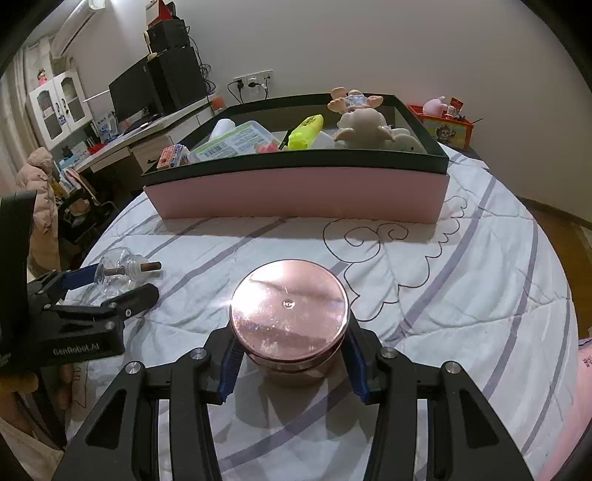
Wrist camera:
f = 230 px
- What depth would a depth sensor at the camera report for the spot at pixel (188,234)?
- 0.198 metres
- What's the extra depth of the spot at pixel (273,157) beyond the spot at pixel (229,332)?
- 0.064 metres
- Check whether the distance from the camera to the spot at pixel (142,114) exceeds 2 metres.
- No
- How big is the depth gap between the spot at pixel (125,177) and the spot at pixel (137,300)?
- 1.696 metres
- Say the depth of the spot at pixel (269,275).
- 0.090 metres
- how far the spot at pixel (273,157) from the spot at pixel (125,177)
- 2.508 metres
